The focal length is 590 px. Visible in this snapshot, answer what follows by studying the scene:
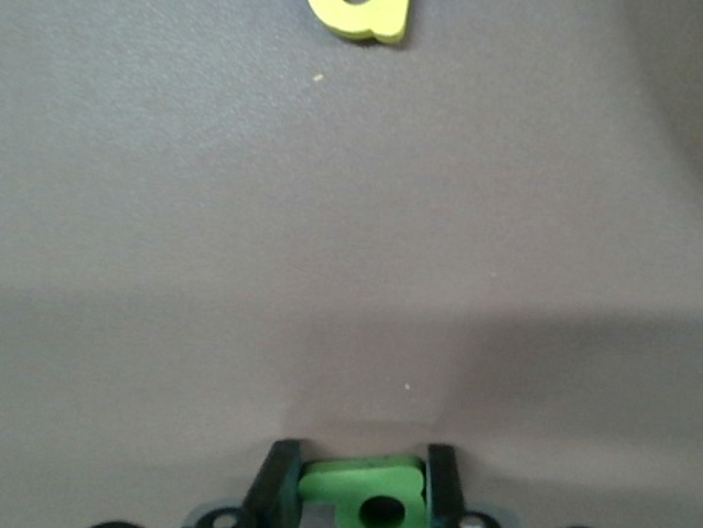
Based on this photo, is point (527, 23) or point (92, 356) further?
point (92, 356)

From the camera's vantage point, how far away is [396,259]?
151 millimetres

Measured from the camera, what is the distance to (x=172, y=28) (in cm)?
15.4

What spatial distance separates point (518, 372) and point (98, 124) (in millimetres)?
127

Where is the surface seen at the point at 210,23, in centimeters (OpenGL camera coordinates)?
(-3.5, 6.1, -15.3)

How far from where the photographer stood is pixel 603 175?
0.14 metres

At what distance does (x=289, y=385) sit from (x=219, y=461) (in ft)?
0.10

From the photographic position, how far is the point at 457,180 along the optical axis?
147 mm

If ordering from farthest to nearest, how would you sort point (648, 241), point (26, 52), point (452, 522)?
point (26, 52) → point (648, 241) → point (452, 522)

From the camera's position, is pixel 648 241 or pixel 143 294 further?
pixel 143 294

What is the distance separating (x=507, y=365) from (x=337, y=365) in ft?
0.15

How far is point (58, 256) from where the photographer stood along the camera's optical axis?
0.17 metres

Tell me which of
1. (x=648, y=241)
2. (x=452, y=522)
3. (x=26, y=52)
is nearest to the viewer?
(x=452, y=522)

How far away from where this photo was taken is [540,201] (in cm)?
14.4

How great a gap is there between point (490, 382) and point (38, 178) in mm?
131

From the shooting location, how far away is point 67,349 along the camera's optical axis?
16.7 centimetres

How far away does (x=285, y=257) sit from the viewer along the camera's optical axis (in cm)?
15.5

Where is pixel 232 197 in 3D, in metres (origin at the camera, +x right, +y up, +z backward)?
(-0.031, 0.017, -0.156)

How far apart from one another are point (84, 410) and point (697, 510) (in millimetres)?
167

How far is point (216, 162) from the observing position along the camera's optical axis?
6.13 inches

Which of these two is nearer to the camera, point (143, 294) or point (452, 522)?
point (452, 522)

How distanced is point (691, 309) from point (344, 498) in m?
0.10

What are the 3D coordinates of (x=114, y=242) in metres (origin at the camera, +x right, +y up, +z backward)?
(-0.062, 0.006, -0.162)
